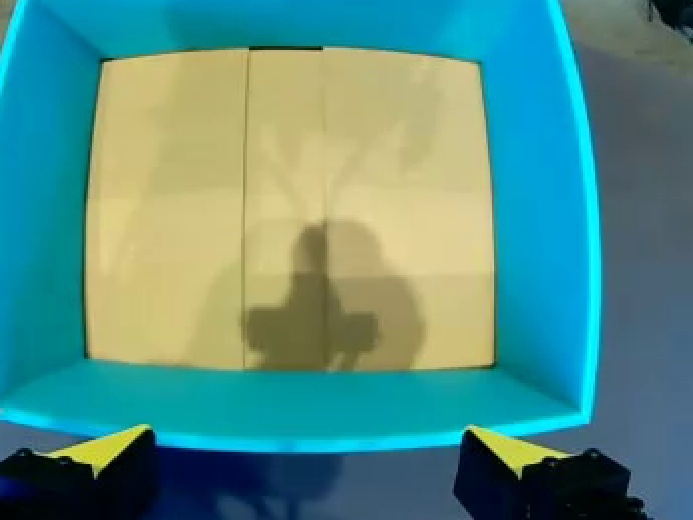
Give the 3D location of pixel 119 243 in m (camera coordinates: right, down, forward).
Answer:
(-0.191, -0.015, 0.322)

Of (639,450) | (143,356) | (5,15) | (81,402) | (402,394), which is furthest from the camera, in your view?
(5,15)

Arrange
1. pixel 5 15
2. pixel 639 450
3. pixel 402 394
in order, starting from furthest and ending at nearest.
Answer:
1. pixel 5 15
2. pixel 639 450
3. pixel 402 394

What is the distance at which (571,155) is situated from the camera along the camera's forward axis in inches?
9.07

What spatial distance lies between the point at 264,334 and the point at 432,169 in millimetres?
194

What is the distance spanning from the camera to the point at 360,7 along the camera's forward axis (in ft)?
0.919

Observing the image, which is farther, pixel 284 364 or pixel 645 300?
pixel 645 300

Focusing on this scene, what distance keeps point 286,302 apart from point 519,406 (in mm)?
192

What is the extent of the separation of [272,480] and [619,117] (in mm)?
506

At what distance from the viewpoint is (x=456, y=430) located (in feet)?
0.677

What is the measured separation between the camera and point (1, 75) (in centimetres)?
18.9

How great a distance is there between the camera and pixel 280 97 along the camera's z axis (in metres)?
0.338

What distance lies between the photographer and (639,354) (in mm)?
370

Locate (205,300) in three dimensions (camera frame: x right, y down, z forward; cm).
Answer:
(-11.3, 3.2, 32.8)

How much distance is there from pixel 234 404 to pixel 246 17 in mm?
284

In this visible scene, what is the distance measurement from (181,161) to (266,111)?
8.2 cm

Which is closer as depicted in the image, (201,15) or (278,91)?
(201,15)

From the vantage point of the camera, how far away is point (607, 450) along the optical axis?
1.196ft

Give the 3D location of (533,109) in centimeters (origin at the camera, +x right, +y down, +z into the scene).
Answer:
(13.5, -10.8, 27.1)

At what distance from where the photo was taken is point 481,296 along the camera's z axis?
34.8 centimetres

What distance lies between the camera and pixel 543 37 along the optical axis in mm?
238

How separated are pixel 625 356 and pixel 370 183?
1.046 feet

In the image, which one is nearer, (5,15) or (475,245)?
(475,245)
